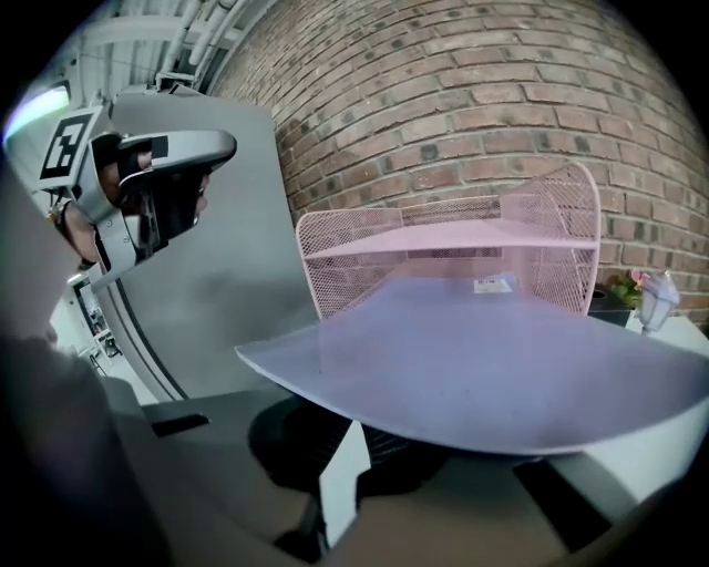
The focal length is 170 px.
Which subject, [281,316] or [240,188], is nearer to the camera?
[240,188]

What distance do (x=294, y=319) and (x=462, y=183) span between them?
2.002ft

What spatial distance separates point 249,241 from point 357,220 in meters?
0.335

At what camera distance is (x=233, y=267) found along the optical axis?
1.205 ft

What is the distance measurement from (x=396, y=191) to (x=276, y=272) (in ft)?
1.343

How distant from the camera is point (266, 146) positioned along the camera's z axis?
39.9 centimetres

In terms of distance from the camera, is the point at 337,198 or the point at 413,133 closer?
the point at 413,133

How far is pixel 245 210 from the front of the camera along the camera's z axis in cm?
38.2

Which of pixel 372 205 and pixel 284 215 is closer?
pixel 372 205

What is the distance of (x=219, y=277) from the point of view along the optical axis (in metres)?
0.340

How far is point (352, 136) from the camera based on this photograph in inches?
14.48

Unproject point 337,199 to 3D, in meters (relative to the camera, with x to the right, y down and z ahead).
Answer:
(-0.061, -0.258, 0.475)

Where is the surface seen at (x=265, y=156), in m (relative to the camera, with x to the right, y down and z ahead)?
(-0.285, -0.396, 0.404)

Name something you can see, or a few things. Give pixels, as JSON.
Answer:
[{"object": "notebook", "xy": [489, 353]}, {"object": "organizer", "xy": [366, 250]}]

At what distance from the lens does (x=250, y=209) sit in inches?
15.54

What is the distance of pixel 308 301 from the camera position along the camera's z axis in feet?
1.950

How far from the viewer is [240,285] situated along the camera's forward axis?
38.7 cm

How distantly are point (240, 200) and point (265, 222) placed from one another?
0.091 meters
